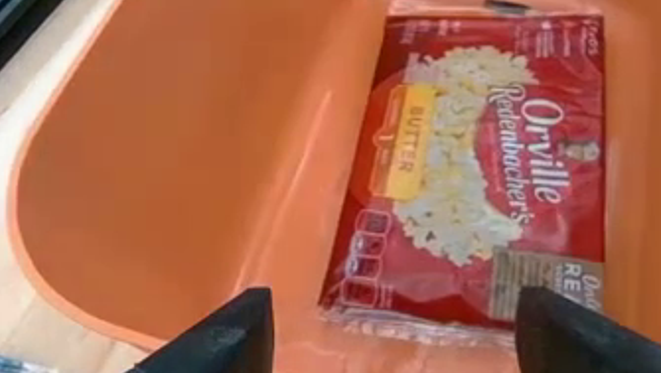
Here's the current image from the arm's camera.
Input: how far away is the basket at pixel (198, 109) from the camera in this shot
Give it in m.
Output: The depth is 0.230m.
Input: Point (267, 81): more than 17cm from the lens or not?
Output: Yes.
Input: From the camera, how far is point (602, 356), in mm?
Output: 78mm or so.
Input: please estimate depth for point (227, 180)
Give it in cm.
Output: Approximately 25.1cm.
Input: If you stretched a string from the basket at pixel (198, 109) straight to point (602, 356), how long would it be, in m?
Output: Just about 0.179m.
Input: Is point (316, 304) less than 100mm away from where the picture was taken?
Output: No.
